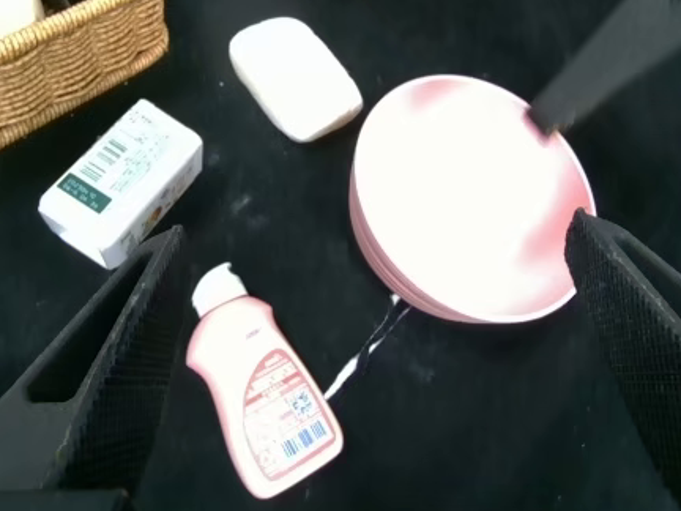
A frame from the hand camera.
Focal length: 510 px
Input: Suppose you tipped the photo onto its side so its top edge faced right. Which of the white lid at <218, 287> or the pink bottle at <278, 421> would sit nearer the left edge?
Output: the pink bottle
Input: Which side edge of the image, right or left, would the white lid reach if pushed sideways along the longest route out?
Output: right
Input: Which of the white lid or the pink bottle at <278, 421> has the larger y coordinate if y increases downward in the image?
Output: the pink bottle
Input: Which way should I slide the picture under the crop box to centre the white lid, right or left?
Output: right
